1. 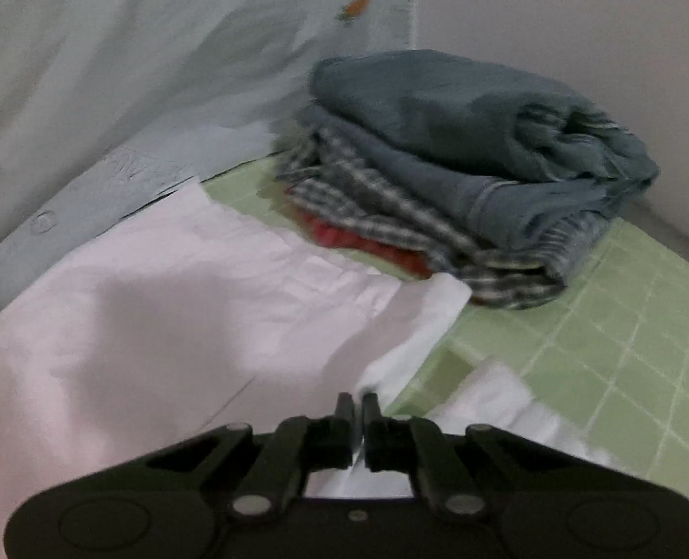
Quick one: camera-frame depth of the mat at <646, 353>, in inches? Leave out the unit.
7
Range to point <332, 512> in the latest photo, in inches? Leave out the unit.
2
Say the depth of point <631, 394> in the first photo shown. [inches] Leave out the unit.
6
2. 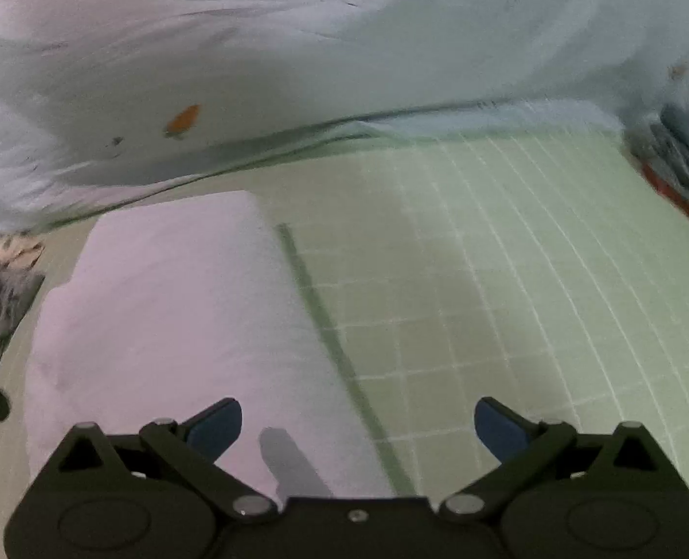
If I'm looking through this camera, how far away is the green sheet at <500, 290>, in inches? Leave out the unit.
10
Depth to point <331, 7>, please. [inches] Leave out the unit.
12
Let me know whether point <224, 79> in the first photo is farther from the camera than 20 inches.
no
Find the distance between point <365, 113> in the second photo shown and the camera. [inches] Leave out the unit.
17
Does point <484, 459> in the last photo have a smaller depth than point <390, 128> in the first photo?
yes
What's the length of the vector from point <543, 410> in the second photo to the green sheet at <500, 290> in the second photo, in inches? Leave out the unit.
4
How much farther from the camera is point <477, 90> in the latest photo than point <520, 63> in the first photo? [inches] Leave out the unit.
4
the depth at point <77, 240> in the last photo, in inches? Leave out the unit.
17
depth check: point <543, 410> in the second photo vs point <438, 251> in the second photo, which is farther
point <438, 251> in the second photo
